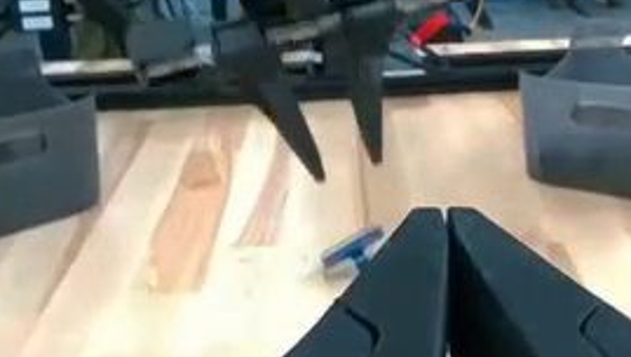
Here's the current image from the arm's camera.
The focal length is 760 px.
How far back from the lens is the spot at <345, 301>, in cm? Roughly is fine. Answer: around 8 cm
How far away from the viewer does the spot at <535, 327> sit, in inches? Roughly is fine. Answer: around 3 in
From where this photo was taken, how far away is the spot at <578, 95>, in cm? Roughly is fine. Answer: around 51 cm
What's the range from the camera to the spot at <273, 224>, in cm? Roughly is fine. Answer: around 53 cm
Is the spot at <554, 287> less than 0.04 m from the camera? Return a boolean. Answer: false
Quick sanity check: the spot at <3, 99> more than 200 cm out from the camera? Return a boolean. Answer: false
